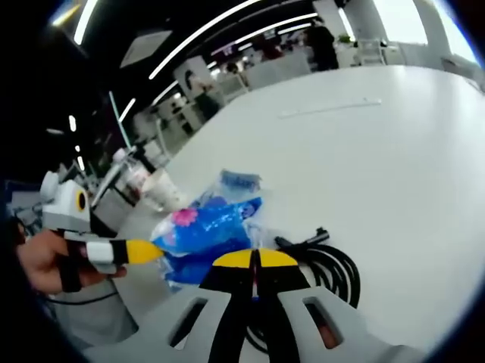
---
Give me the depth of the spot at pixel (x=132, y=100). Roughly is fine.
320 cm
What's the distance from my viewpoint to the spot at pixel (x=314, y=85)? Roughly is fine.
56 cm
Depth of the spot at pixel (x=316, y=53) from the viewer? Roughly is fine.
184 cm
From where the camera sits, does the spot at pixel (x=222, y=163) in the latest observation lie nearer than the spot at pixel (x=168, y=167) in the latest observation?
Yes
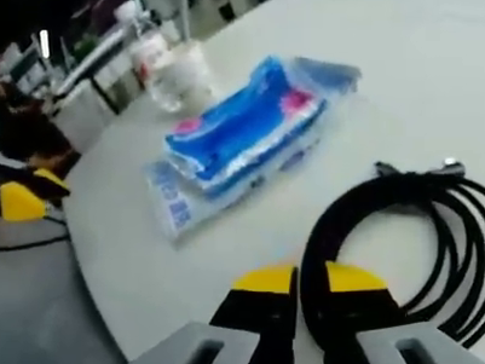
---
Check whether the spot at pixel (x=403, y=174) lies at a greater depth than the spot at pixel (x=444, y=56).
No
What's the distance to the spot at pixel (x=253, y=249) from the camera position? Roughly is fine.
17 cm
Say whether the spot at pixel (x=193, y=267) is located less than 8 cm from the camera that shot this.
No
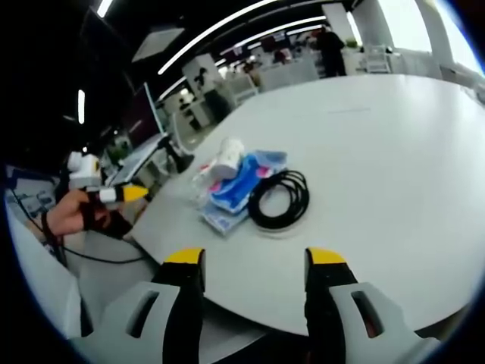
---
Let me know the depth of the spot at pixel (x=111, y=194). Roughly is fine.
21 cm
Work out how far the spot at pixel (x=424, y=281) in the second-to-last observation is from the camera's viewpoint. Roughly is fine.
10 cm
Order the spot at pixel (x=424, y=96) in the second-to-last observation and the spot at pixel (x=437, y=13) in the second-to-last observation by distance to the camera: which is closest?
The spot at pixel (x=424, y=96) in the second-to-last observation
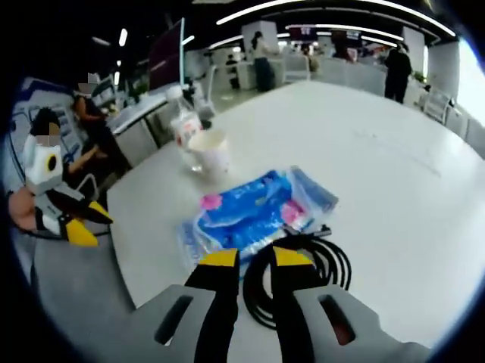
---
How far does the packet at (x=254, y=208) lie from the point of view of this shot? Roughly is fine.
19 cm
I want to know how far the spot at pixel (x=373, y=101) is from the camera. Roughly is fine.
52 cm
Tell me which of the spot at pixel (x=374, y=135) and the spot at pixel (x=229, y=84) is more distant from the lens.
The spot at pixel (x=229, y=84)
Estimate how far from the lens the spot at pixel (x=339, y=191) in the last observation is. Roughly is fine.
23 cm
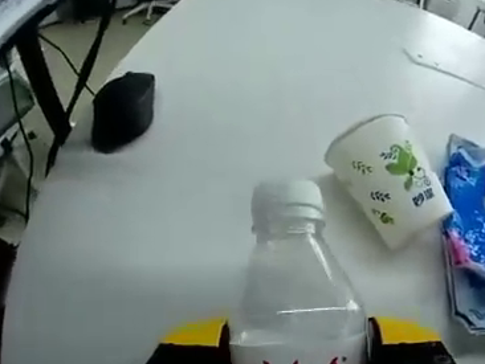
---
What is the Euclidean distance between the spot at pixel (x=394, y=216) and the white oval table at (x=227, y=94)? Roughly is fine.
20 cm
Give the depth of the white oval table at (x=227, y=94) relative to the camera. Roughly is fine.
28 cm
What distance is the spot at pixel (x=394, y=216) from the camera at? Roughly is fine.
15 cm
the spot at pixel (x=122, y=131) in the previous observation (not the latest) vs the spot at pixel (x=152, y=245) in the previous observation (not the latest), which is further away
The spot at pixel (x=122, y=131) in the previous observation (not the latest)
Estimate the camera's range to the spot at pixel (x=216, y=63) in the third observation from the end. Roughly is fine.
309 cm
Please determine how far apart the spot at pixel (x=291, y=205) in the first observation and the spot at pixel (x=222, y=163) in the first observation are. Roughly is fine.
22 cm
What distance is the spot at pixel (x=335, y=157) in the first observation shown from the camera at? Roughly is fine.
22 cm
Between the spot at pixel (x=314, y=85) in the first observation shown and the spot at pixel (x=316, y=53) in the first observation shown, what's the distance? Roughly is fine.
221 cm
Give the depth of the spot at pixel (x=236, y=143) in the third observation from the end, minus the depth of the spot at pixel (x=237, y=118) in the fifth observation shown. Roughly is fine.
10 cm
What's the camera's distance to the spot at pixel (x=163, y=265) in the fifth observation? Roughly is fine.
17 cm
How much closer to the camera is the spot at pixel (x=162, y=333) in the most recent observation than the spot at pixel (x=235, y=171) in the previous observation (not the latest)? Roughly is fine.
16 cm
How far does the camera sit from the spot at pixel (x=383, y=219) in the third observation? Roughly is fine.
16 cm
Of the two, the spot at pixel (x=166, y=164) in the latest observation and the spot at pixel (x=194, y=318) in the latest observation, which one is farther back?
The spot at pixel (x=166, y=164) in the latest observation
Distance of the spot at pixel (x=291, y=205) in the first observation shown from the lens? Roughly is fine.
20 cm
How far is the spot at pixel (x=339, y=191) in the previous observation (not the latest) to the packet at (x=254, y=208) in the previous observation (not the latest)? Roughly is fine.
14 cm
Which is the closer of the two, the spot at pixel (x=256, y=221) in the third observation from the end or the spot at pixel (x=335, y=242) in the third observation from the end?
The spot at pixel (x=335, y=242) in the third observation from the end
